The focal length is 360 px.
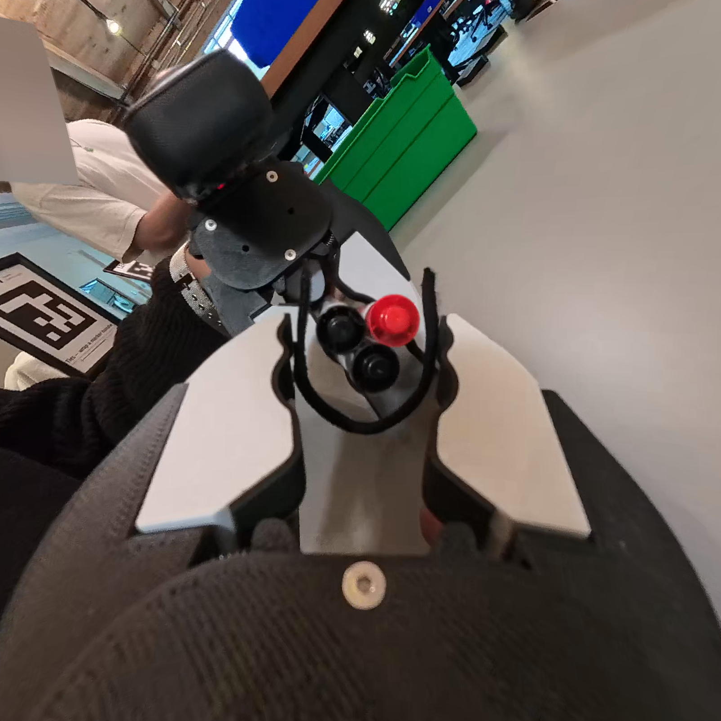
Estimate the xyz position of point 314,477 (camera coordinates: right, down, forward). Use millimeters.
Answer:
(-31, 79, 261)

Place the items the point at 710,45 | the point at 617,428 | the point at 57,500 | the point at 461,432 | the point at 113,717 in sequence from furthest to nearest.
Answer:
the point at 57,500 > the point at 710,45 > the point at 617,428 > the point at 461,432 > the point at 113,717

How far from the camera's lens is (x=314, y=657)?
0.154 feet

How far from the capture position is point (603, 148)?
20.9 centimetres

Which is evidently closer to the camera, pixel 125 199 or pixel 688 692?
pixel 688 692

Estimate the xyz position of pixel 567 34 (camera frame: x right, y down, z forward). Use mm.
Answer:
(222, -350, 356)

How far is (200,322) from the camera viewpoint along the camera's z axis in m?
0.277

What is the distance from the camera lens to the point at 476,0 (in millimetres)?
2272

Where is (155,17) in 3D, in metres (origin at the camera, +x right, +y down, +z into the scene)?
(-2.601, -4.391, 4.339)

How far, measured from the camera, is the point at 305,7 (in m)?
0.606

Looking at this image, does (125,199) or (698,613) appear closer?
(698,613)

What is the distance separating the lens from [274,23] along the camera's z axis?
62.6 centimetres

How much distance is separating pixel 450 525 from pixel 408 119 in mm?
430

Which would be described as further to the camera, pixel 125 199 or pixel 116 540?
pixel 125 199

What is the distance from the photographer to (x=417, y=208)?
42.0 cm

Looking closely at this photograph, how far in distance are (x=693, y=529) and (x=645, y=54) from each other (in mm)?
306

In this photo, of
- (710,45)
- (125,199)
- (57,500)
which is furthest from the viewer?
(125,199)

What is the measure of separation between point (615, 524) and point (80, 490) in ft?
0.315

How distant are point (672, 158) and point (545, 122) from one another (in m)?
0.158

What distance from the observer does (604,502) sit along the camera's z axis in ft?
0.222

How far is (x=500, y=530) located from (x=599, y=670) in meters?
0.022

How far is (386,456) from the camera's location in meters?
0.213
